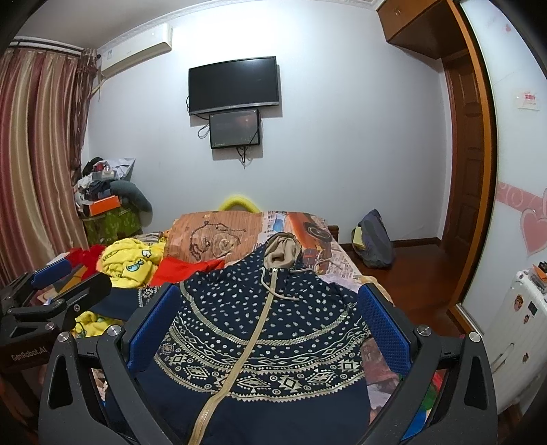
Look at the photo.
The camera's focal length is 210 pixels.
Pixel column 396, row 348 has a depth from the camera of 2.6 inches.
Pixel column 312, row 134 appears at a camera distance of 59.9 inches.
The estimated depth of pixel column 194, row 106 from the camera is 55.7 inches.
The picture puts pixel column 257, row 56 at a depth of 51.6 inches.
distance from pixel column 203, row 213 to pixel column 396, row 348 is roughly 40.4 inches
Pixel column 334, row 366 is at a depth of 10.7 inches.
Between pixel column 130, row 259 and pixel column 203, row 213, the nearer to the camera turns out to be pixel column 130, row 259.
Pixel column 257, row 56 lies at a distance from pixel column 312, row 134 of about 32.4 inches.
